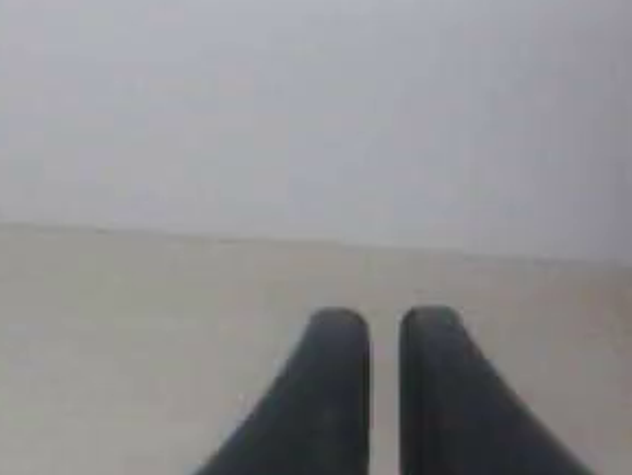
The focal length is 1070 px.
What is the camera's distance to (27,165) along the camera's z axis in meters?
0.710

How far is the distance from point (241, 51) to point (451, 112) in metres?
0.136

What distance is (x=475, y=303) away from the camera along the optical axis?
2.094 ft

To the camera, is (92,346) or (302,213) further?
(302,213)

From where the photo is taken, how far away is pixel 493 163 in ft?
2.210

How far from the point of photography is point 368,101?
0.665 metres

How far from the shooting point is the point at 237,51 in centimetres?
66.1

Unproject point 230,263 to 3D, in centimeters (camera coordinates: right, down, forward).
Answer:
(-5.2, 1.6, 67.4)

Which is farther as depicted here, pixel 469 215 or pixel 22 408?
pixel 469 215

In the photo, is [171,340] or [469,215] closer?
[171,340]

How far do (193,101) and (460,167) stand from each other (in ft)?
0.569

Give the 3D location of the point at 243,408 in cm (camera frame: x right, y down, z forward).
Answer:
(-3.4, 8.2, 53.5)

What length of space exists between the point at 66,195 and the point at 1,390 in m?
0.202

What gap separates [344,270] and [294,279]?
0.034 meters

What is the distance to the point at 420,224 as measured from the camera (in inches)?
27.48

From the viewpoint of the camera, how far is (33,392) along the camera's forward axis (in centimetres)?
54.1

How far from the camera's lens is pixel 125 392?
0.544 m

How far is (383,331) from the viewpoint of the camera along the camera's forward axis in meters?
0.603

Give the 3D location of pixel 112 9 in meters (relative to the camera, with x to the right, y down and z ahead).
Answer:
(-0.124, -0.139, 0.658)

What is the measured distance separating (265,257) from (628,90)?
0.248 metres

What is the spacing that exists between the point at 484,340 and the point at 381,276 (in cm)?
8.9
